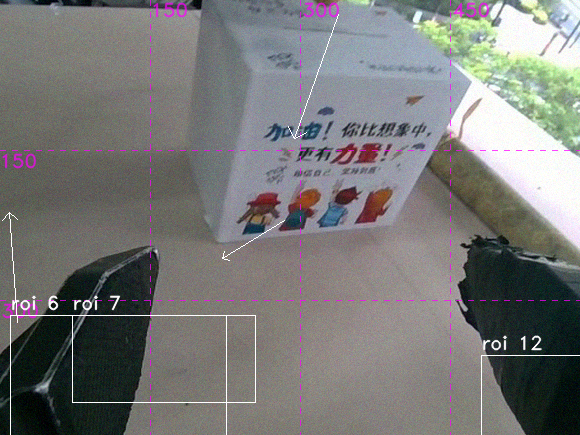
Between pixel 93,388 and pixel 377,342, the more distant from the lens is pixel 377,342.
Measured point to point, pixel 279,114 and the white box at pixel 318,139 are 34 millimetres apart.
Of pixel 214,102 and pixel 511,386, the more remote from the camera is pixel 214,102.
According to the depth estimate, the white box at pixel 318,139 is 299 millimetres from the camera.
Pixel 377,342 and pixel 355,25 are 230 millimetres apart.
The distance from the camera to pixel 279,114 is 278 millimetres.
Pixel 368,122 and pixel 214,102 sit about 106 millimetres from each other.
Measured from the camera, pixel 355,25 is 341 millimetres away.
